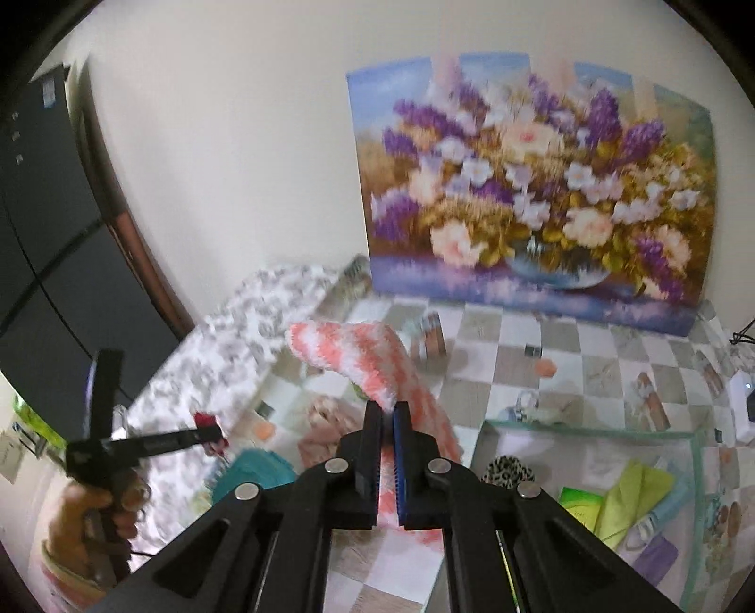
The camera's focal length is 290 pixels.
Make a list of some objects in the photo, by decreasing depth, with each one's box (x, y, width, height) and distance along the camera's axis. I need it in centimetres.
1. purple object: [374, 194, 46, 49], 44.6 cm
2. purple object: [383, 128, 35, 30], 36.6 cm
3. purple object: [471, 179, 43, 25], 35.0 cm
4. purple object: [394, 100, 71, 39], 32.6 cm
5. purple object: [458, 83, 31, 31], 28.6 cm
6. black and white scrunchie: [481, 456, 53, 33], 23.0 cm

